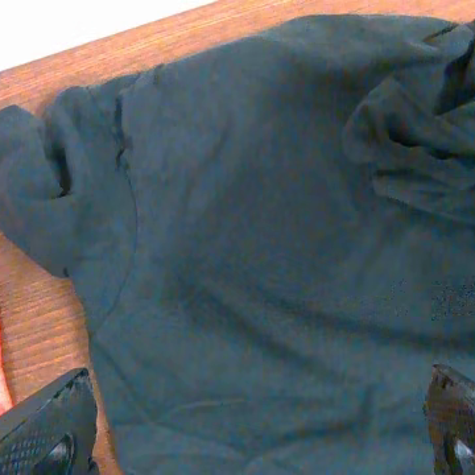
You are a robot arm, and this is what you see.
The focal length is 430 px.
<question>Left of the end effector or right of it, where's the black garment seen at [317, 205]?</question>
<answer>Measured against the claw, the black garment seen at [317, 205] lies right.</answer>
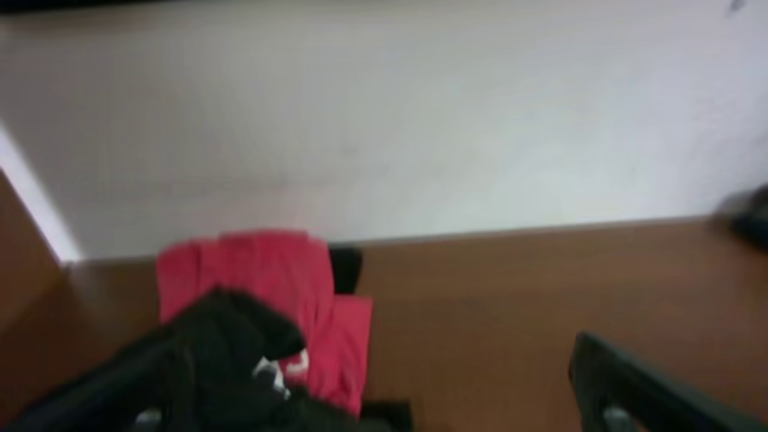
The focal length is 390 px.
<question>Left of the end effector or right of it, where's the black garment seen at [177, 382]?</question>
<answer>Measured against the claw, the black garment seen at [177, 382] lies left.</answer>
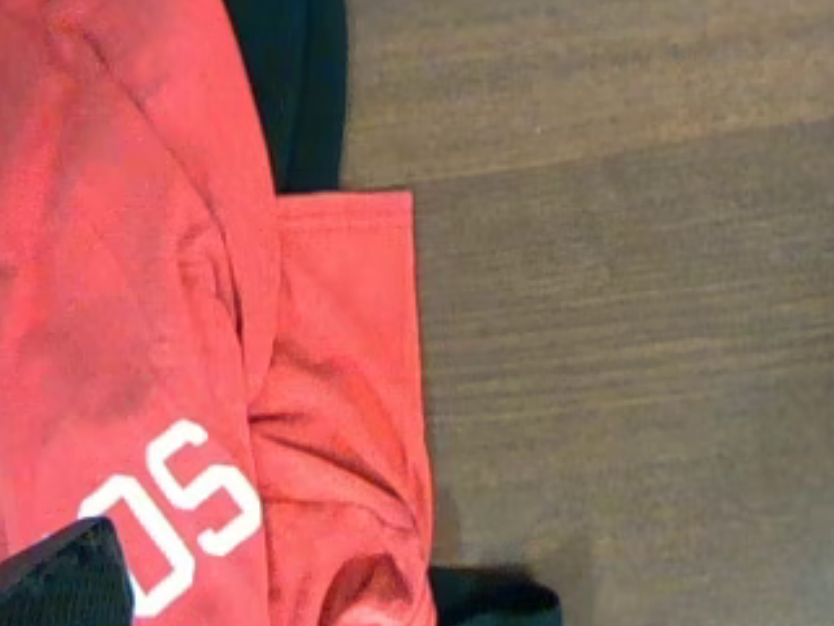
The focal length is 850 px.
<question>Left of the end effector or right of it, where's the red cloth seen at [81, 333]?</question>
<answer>Measured against the claw, the red cloth seen at [81, 333] lies left.</answer>
